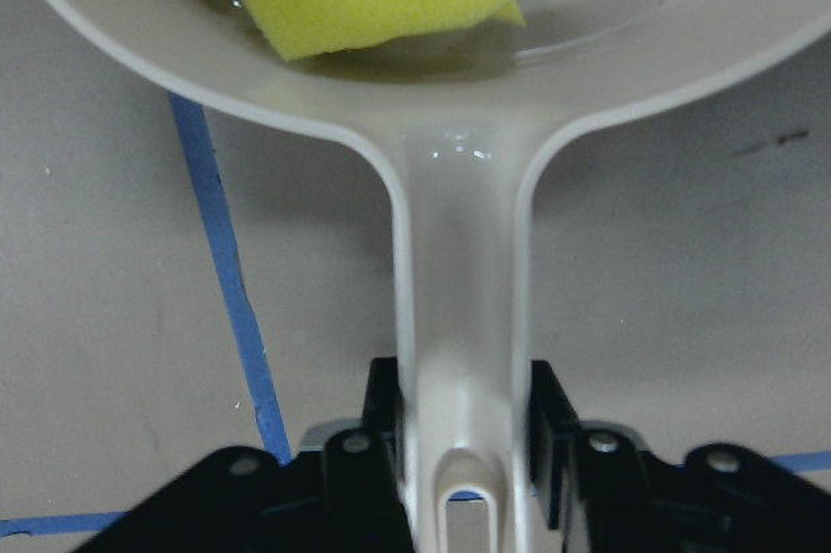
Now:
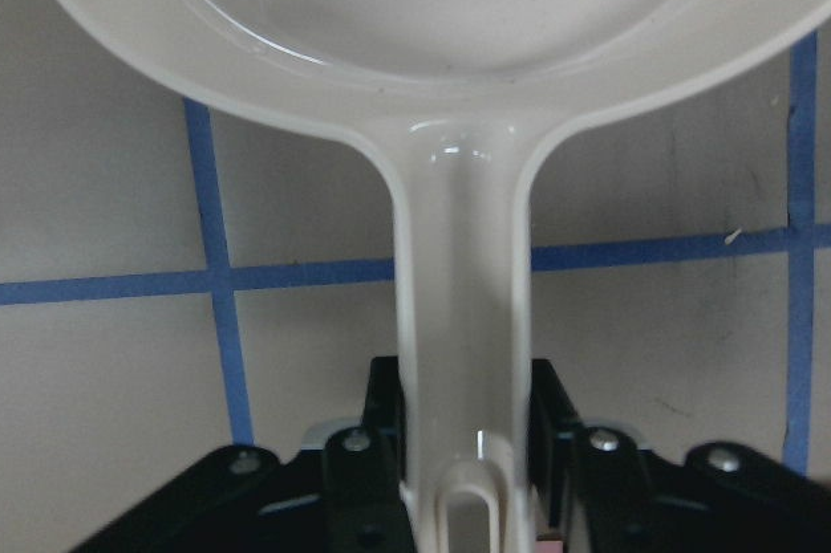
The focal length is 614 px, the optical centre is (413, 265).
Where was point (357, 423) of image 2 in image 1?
on the gripper
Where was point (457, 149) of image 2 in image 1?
moved
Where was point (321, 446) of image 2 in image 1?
on the gripper
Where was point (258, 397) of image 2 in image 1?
out of view
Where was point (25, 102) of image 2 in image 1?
out of view
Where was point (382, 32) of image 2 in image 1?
out of view
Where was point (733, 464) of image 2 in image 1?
on the gripper
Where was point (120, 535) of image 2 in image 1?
on the gripper
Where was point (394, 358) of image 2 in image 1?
on the gripper
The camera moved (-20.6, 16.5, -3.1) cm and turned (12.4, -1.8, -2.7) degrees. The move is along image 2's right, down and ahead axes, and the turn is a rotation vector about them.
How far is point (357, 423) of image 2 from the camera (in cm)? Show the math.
Same point in image 1: it moves with the camera, so can't triangulate
Depth by eye ≈ 11.7 cm
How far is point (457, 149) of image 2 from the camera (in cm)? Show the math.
Same point in image 1: it moved, so can't triangulate
Depth by eye ≈ 14.7 cm
